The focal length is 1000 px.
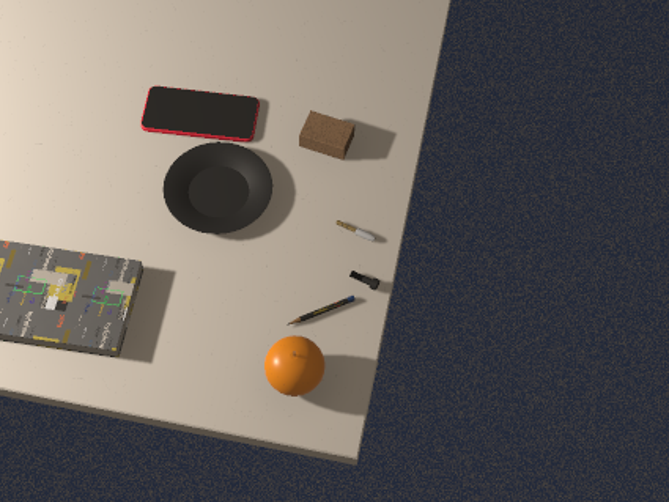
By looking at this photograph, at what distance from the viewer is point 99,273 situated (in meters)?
1.28

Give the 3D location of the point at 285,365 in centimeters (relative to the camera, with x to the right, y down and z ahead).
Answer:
(-5.7, 13.6, 118.6)

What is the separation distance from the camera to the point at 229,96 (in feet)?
4.72

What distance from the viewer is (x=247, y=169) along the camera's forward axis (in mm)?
1381

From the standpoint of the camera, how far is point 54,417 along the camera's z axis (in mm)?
1939

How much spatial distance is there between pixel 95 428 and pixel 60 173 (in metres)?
0.71

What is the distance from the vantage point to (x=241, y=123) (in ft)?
4.65

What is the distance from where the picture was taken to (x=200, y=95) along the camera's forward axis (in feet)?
4.72

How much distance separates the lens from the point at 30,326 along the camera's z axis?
1.25 meters

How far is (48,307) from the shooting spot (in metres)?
1.26

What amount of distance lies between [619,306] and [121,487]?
1.06 metres

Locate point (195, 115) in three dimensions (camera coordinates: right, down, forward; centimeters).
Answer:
(-19.4, -19.0, 142.2)

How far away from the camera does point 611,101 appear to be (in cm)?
232.6

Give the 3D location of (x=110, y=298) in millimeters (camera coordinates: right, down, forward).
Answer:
(-279, 59, 1269)

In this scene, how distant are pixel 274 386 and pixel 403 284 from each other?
36.08 inches
